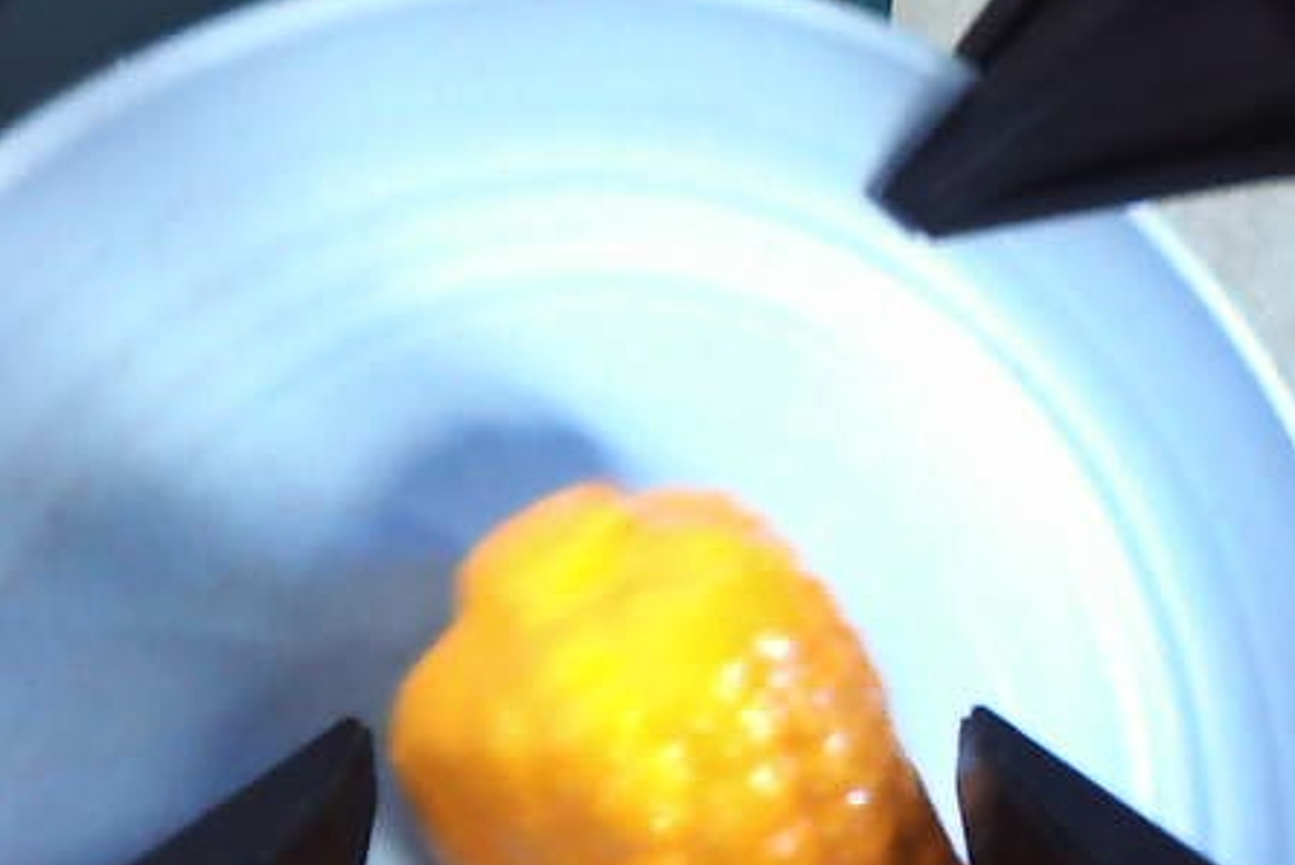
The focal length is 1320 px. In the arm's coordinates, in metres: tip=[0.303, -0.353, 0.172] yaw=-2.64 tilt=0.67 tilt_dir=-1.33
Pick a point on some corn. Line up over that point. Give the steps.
Corn: at (708, 840)
Spot straight below the gripper: (681, 750)
Gap right in the image ≈ 0.000 m
Gap up in the image ≈ -0.007 m
Image right, in the arm's axes = (cos(yaw), sin(yaw)) = (cos(-2.64), sin(-2.64)) = (-0.877, -0.481)
Image up, in the arm's axes = (-sin(yaw), cos(yaw)) = (0.481, -0.877)
Move = gap right × image right + gap up × image up = 0.000 × (-0.877, -0.481) + (-0.007) × (0.481, -0.877) = (-0.003, 0.006) m
New position = tip + move = (0.303, -0.353) + (-0.003, 0.006) = (0.300, -0.347) m
Length of the move = √((-0.003)² + 0.006²) = 0.007 m
Already lined up (within 0.02 m)? 0.007 < 0.02, so yes
